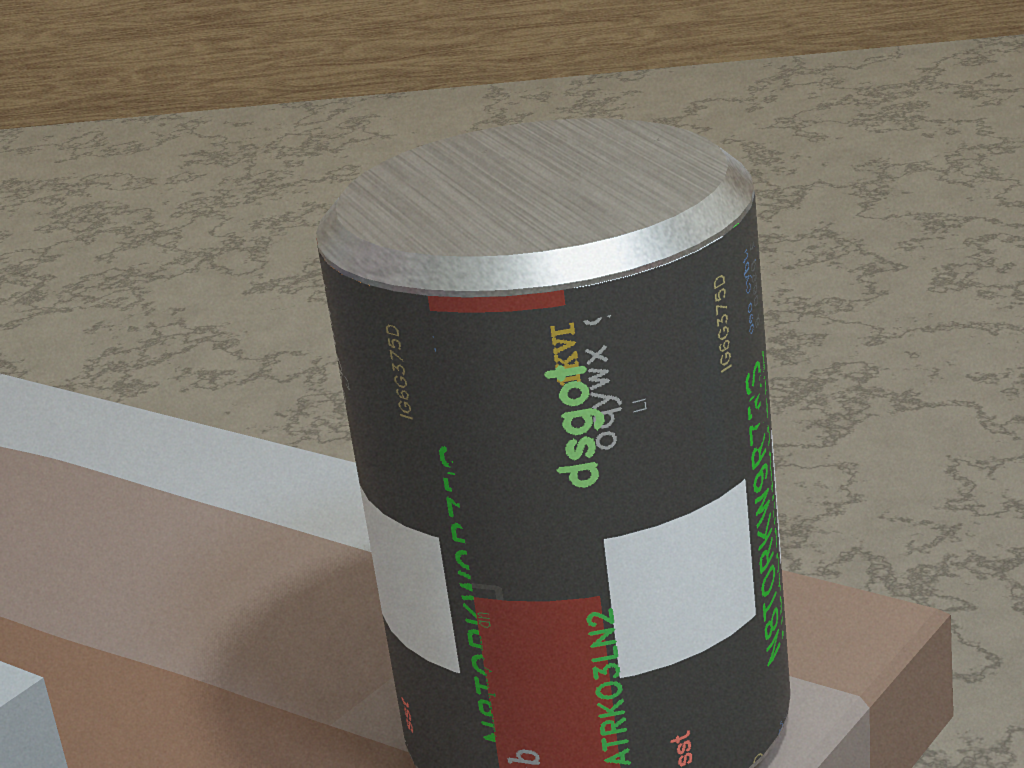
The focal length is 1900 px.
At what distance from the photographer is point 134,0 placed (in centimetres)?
365.7

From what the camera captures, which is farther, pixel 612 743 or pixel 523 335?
pixel 612 743

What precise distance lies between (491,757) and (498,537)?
46mm

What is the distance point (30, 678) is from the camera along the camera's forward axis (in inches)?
10.35

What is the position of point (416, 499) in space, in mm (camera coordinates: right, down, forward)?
(-16, 19, 313)

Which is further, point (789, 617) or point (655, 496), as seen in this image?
point (789, 617)

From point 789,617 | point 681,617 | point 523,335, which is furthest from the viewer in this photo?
point 789,617

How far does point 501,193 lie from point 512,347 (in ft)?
0.115

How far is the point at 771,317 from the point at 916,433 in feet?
1.277

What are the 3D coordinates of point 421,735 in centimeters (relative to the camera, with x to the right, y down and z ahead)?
(-1.6, 6.3, 34.2)

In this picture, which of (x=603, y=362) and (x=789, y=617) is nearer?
(x=603, y=362)

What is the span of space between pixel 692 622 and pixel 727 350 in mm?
47

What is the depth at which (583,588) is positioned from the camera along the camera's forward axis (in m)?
0.310

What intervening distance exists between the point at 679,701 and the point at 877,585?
1.614m

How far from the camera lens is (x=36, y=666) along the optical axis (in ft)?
1.339

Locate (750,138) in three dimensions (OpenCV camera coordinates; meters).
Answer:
(0.400, -0.412, 3.185)

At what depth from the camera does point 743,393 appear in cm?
31.4

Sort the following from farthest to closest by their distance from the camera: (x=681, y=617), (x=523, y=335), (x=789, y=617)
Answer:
(x=789, y=617), (x=681, y=617), (x=523, y=335)

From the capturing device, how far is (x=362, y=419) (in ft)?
1.042

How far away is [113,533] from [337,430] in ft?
6.268

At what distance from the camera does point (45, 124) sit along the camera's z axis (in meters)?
3.784

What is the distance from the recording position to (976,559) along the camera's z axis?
1916 millimetres

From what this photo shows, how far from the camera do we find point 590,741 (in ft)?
1.058
